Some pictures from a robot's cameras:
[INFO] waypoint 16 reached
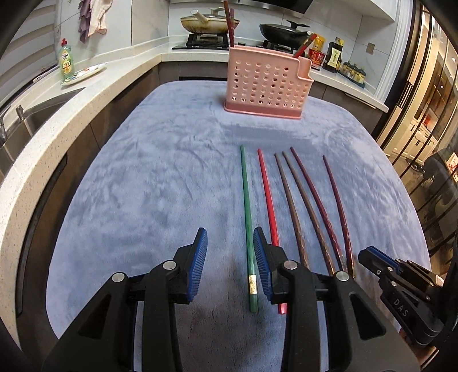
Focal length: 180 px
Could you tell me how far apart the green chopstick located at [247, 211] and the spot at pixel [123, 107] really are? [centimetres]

Around 45.9 cm.

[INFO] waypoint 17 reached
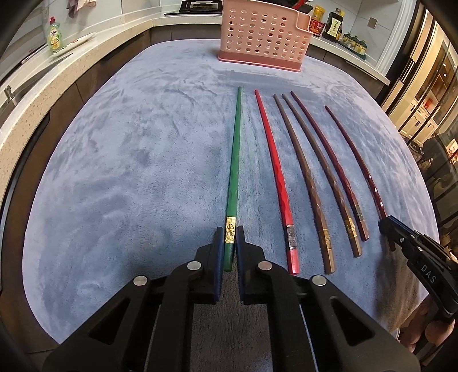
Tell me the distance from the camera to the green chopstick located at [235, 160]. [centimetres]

Around 16.2 cm.

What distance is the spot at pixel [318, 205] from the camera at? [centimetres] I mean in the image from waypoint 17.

Around 14.3 cm.

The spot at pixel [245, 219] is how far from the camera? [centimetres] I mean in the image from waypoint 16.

Around 20.3 cm.

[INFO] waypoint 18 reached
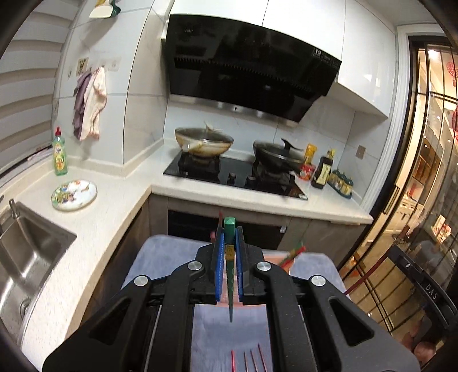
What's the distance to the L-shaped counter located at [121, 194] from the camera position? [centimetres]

Around 56.2 cm.

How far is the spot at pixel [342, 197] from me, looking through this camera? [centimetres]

Around 106.3 cm.

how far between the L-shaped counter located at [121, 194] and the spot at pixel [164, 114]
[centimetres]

Around 72.7 cm.

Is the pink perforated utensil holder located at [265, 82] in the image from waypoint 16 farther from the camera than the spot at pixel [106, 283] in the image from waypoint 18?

No.

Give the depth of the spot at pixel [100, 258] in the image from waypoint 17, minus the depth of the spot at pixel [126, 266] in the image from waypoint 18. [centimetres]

-40.9 cm.

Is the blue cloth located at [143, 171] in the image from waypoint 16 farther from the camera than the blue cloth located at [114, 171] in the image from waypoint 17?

Yes.

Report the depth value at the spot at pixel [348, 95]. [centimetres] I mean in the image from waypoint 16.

Around 69.8 cm.

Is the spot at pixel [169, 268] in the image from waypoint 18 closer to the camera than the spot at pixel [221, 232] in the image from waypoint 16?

No.

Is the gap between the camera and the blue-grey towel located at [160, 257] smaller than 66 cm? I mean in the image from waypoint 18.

Yes.

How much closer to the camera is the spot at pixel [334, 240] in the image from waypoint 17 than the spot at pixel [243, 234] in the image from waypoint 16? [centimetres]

6.0 cm.

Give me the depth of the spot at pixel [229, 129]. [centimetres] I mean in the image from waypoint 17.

Around 18.3 cm.

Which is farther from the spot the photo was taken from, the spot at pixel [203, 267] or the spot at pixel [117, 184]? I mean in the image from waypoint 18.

The spot at pixel [117, 184].

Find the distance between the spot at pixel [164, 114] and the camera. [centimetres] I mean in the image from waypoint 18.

Around 106.7 cm.

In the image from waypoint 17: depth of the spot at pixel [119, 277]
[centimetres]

Around 10.0 cm.

